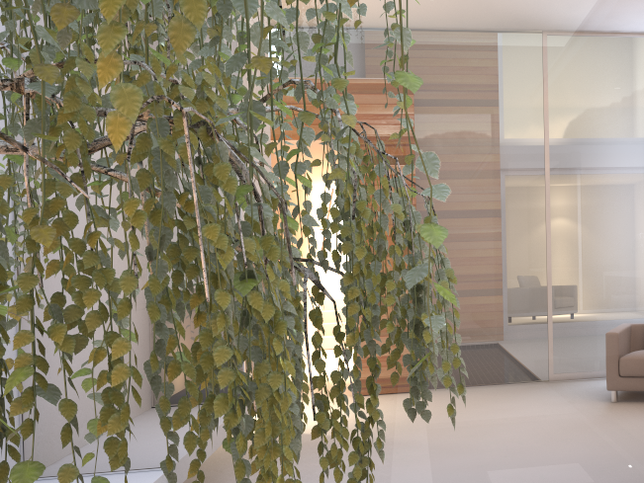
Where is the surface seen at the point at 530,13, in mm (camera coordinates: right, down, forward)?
(808, -938, 3351)

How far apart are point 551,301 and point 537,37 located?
3.58ft

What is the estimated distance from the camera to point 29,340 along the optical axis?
0.94 meters

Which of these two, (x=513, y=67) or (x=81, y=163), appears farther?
(x=513, y=67)

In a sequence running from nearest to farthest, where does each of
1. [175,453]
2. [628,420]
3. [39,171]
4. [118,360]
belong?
[118,360]
[175,453]
[39,171]
[628,420]

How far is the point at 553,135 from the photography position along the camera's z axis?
3329mm

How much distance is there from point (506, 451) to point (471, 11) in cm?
180

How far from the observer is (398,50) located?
3397 millimetres

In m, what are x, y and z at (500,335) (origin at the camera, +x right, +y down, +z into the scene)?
(0.70, 0.38, 3.33)

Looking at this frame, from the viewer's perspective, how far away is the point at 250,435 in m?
1.32

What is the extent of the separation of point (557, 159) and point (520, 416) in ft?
3.50

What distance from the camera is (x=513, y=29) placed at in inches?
132

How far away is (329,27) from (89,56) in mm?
314

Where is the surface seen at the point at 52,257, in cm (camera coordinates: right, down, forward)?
(-94, 6, 350)

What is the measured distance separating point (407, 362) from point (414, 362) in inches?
0.5

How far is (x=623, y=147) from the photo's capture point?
330 cm

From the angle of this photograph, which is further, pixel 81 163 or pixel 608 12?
pixel 608 12

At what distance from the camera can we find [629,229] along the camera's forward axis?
10.8ft

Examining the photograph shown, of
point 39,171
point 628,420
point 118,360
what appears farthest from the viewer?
point 628,420

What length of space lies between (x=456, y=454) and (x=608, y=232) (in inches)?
43.1

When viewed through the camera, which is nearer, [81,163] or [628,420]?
[81,163]

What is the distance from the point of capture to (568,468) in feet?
10.8

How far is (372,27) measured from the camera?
11.2 ft
